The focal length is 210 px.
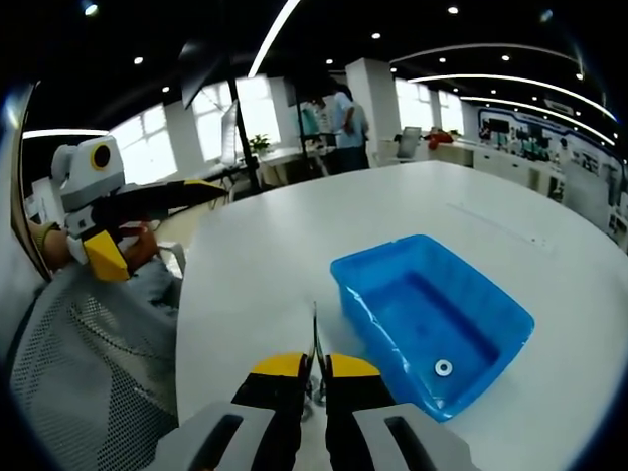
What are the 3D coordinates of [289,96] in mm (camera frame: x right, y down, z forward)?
(-221, -1274, 1622)

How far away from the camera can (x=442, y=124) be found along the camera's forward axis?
4.830 m

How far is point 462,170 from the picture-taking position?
747 millimetres

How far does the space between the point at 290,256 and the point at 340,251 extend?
7.7 centimetres

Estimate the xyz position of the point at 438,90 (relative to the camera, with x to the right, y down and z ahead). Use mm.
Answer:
(3650, -4416, 4393)

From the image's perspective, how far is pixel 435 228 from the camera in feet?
1.099

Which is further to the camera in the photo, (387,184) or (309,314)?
(387,184)

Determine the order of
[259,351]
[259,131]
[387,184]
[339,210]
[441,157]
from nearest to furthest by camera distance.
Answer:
[259,351]
[339,210]
[387,184]
[441,157]
[259,131]

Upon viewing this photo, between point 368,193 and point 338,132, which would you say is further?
point 338,132

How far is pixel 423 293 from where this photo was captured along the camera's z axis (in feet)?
0.683

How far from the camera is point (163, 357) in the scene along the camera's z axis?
0.170 m

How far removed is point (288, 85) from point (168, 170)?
3109 mm

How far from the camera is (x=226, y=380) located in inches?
5.78

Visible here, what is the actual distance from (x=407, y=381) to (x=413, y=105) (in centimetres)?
599.1

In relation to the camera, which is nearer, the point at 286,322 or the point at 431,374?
the point at 431,374

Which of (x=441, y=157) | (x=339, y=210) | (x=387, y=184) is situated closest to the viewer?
(x=339, y=210)

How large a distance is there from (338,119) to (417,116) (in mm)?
4035

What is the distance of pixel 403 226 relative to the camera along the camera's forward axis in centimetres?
35.6

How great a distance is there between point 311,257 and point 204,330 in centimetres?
18.1

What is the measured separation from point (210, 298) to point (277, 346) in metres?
0.129

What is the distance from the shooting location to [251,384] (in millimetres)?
62

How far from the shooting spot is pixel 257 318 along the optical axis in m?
0.216

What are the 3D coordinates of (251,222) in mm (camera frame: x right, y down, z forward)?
(-144, -30, 474)
